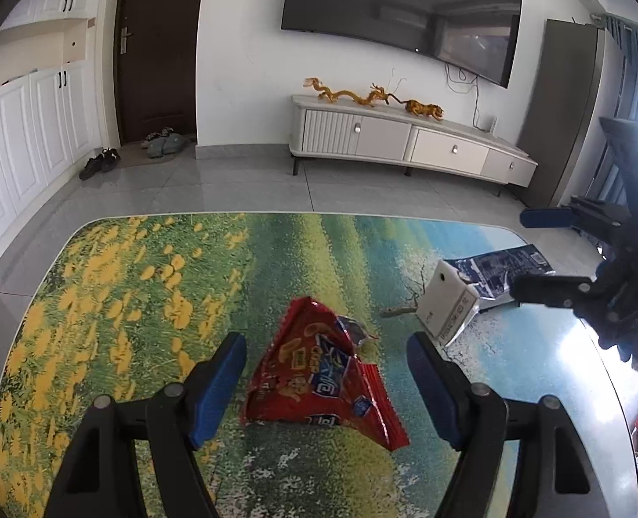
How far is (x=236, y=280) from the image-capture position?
198mm

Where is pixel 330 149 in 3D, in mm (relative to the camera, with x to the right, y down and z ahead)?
(56, -574, 1332)

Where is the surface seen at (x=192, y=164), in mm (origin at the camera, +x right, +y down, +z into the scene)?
(-777, -581, 1455)

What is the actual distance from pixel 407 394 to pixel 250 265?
0.15 m

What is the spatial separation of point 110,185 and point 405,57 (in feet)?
6.41

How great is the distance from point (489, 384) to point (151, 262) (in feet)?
0.93

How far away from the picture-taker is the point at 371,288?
0.20 m

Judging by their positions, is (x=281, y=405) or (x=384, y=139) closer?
(x=281, y=405)

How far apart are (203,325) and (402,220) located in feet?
0.73

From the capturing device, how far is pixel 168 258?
0.21 meters

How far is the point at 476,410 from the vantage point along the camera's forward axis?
59 mm

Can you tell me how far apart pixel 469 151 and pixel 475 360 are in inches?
65.38

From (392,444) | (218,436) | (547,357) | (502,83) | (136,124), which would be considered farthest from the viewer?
(136,124)

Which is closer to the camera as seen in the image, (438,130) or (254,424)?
(254,424)

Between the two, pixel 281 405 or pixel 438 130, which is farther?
pixel 438 130

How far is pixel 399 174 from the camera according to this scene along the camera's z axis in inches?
63.03

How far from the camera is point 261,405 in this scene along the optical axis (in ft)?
0.38

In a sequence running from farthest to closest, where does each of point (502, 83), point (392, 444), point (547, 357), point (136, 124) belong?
point (136, 124) > point (502, 83) > point (547, 357) > point (392, 444)

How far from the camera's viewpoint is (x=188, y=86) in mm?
1619

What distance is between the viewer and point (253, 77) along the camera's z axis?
1244mm

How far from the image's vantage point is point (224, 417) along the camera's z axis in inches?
4.82

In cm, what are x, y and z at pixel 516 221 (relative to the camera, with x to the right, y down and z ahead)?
(127.6, -25.1, 140.1)

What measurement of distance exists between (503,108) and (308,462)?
7.603ft
